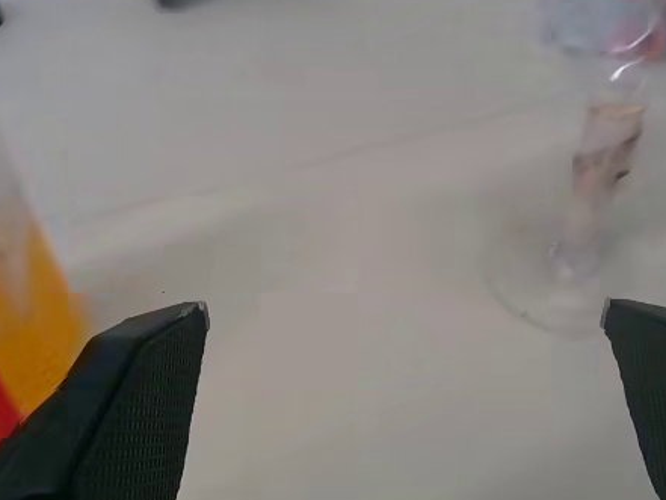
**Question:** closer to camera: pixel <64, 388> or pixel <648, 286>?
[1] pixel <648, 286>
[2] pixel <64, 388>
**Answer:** 2

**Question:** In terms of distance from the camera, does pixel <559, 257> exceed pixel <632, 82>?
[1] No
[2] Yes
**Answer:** 2

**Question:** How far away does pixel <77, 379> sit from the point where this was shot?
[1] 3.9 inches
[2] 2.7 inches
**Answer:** 2

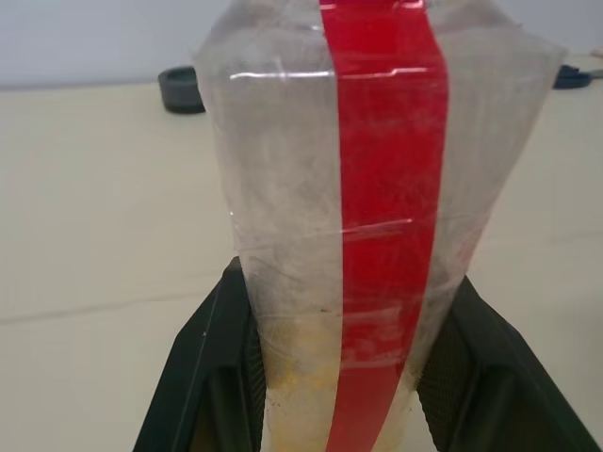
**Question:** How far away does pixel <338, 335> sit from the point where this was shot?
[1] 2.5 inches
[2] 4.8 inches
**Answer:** 1

